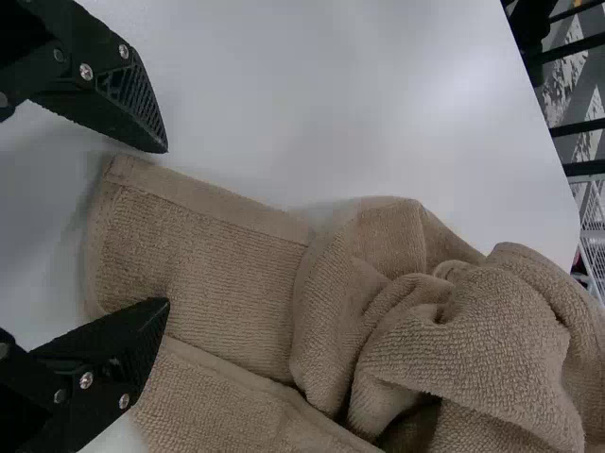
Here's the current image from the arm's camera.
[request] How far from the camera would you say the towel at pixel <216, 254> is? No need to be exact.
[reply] 20 cm
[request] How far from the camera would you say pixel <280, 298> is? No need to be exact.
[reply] 23 cm
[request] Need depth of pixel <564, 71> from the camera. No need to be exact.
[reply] 301 cm
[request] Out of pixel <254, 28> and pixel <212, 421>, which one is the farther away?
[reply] pixel <254, 28>
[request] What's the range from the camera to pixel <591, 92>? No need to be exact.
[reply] 346 cm
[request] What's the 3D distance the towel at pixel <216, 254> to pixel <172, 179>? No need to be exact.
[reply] 5 cm
